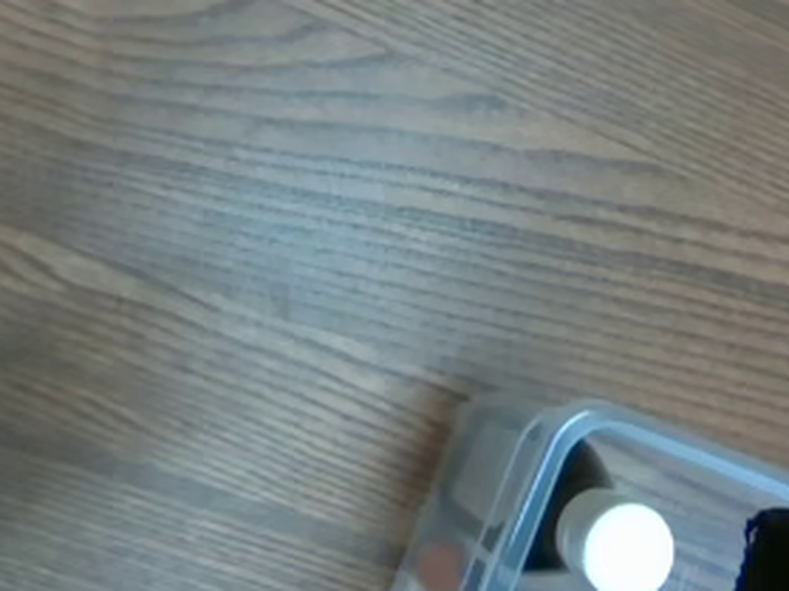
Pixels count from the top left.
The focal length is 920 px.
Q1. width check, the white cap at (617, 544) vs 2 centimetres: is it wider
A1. yes

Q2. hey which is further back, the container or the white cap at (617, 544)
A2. the container

